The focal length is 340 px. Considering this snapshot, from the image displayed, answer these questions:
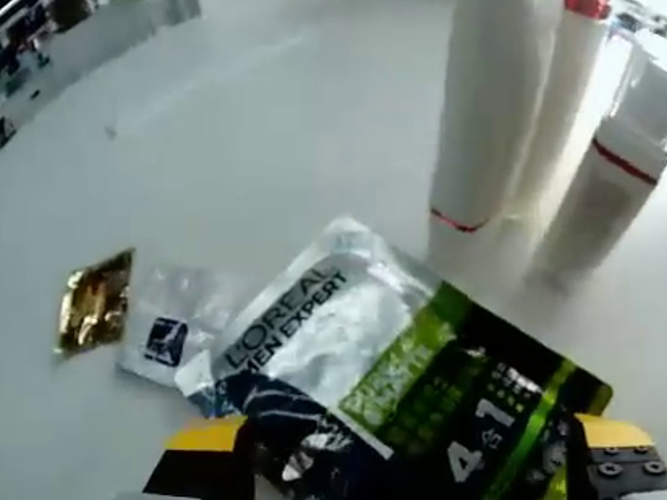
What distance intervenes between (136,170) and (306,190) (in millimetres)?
163

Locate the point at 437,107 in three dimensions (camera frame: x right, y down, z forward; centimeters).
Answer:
(7.9, -11.6, 24.9)

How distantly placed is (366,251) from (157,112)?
30.1cm

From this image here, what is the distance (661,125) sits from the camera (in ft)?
0.20

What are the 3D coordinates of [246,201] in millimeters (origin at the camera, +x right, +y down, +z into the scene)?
(-53, -29, 202)

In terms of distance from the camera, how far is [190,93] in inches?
13.05

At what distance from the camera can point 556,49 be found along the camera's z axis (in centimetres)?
8.8

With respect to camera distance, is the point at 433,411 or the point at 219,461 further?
the point at 433,411

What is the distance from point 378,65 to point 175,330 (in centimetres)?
30.1

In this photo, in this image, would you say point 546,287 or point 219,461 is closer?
point 219,461

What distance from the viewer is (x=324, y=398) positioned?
12.2 cm

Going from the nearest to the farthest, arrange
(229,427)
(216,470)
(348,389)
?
(216,470) < (229,427) < (348,389)

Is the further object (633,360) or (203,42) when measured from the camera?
(203,42)

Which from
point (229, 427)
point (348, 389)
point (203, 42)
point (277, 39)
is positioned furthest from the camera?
point (203, 42)

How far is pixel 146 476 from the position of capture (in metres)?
0.11

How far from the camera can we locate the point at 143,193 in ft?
0.74

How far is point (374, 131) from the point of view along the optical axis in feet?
0.76

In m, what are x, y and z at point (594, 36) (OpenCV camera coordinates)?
(0.090, -0.084, 0.080)

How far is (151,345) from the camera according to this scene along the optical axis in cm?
15.0

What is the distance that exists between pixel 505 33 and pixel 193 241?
0.18 meters

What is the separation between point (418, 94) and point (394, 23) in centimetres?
26.1

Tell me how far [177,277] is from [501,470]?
0.18 meters

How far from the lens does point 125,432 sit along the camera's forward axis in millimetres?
124
